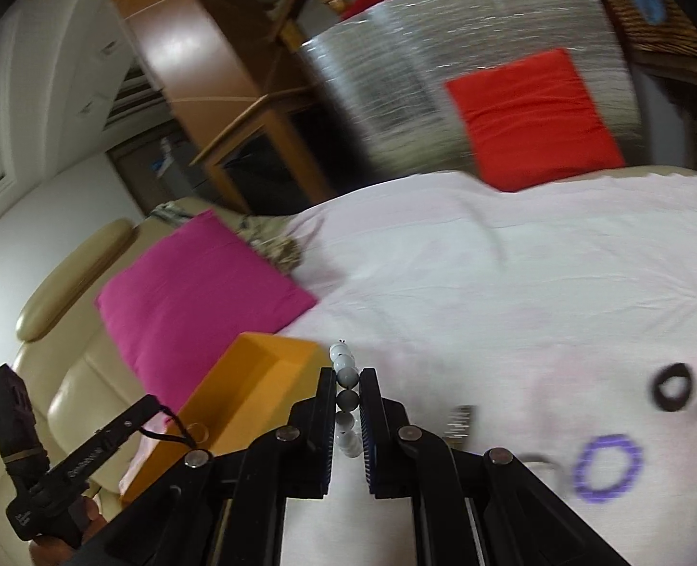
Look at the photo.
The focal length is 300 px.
Operator: i need the depth for point <126, 208>
Robot: 331.5cm
Operator: whether point <342, 536> is farther from the viewer than point <587, 238>
Write 1 for yes and 0 for no.
Robot: 0
Operator: Who is nearer to the camera, point <169, 355> or point <209, 73>?
Robot: point <169, 355>
